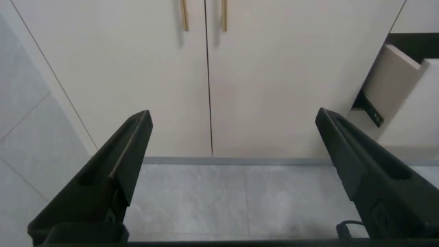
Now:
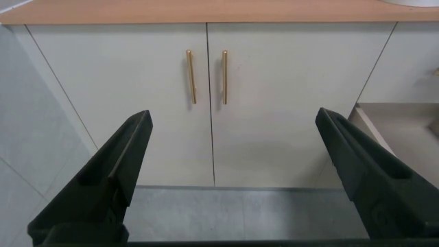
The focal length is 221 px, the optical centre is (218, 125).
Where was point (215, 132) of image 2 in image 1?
[213, 78]
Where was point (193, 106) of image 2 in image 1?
[185, 38]
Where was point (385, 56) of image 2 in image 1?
out of view
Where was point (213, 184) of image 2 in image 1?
[211, 155]
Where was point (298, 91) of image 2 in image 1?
[317, 15]
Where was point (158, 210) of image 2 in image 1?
[147, 185]
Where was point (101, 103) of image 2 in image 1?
[71, 36]
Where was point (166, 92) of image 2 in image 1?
[151, 17]
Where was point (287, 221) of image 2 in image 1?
[296, 198]
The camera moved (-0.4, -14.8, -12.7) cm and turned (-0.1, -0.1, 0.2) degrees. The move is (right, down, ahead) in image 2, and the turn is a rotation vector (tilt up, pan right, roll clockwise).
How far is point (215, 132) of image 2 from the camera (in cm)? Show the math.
Match in image 1: (213, 78)
Lens distortion: small
With the camera's turn undone = (213, 78) rotated by (0.1, 0.1, -0.2) degrees = (213, 78)
Parallax in y = 78 - 132 = -54 px
Pixels from centre = 78 - 125 = -47 px
Depth = (focal length · move down - pixels from centre · move ahead) / parallax = (221 · (-14.8) - (-47) · (-12.7)) / (-54) = (-3270.8 - 596.9) / (-54) = -3867.7 / (-54) = 71.6 cm
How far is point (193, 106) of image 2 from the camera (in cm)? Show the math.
Match in image 1: (185, 38)
Lens distortion: small
With the camera's turn undone = (185, 38) rotated by (0.1, 0.1, -0.2) degrees = (185, 38)
Parallax in y = 38 - 106 = -68 px
Pixels from centre = 38 - 125 = -87 px
Depth = (focal length · move down - pixels from centre · move ahead) / parallax = (221 · (-14.8) - (-87) · (-12.7)) / (-68) = (-3270.8 - 1104.9) / (-68) = -4375.7 / (-68) = 64.3 cm
